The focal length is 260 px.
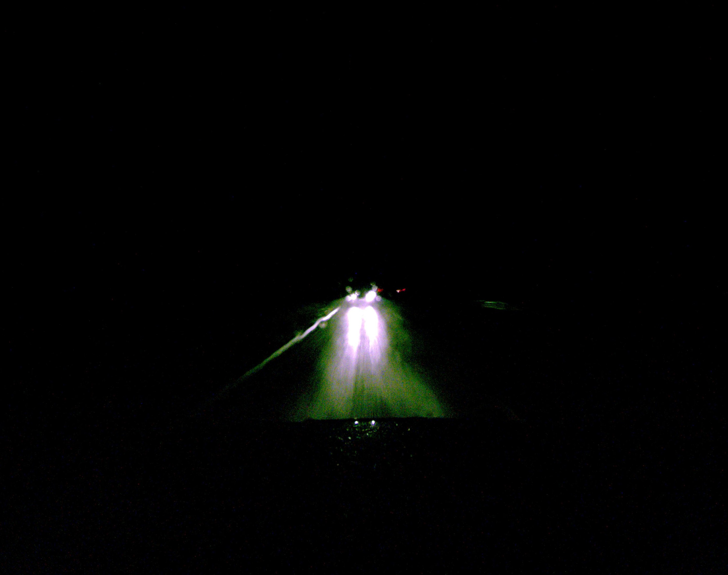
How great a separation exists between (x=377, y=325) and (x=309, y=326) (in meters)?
2.92

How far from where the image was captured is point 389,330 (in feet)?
32.8

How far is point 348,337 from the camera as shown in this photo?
869 cm

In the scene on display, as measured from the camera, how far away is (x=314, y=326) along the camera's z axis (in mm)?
10668

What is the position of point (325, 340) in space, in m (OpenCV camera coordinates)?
(-1.32, 1.65, 8.43)

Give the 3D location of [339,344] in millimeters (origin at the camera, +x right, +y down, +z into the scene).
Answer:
(-775, 1642, 7748)

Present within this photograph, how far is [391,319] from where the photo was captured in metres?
13.1

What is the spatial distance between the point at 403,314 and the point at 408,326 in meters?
4.55

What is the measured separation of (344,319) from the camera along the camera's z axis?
13.9 m

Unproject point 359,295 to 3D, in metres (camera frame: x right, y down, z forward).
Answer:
(-0.55, 0.48, 24.33)

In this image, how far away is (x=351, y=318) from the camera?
14.1 m

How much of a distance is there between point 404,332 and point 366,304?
605 inches

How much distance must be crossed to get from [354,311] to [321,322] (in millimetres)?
5936

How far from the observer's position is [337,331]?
9.92 metres

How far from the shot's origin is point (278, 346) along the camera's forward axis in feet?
22.2

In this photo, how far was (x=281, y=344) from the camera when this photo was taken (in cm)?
714
